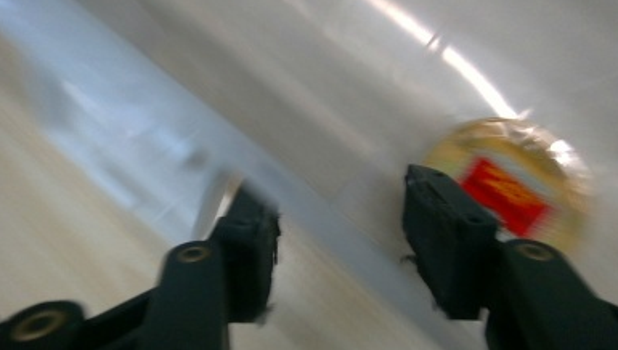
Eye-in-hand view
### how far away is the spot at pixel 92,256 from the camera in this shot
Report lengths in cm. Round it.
Close to 18 centimetres.

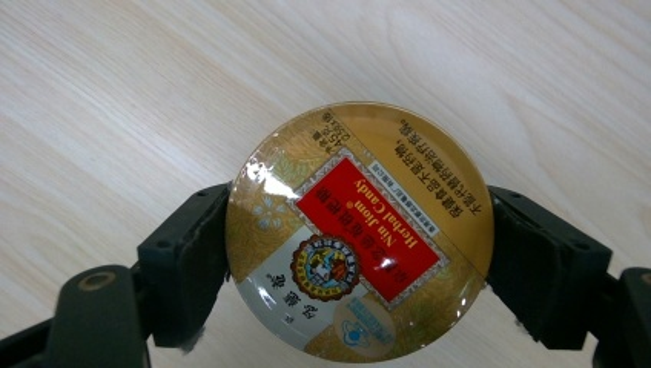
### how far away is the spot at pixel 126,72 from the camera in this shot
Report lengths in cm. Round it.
Close to 16 centimetres.

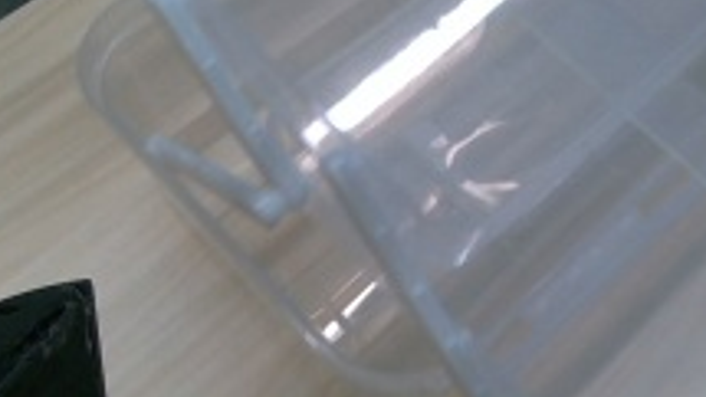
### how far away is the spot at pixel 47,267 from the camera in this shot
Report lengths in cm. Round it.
Close to 32 centimetres.

